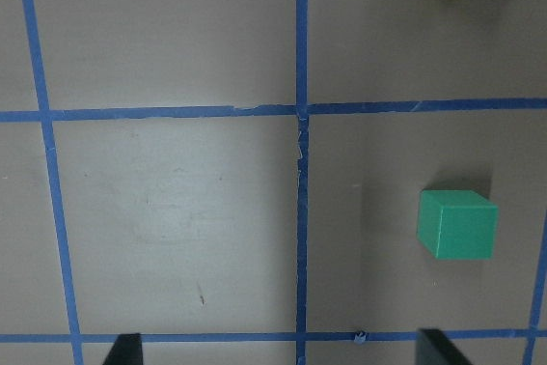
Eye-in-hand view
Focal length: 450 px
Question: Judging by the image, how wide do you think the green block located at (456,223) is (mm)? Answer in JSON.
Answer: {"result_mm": 68}

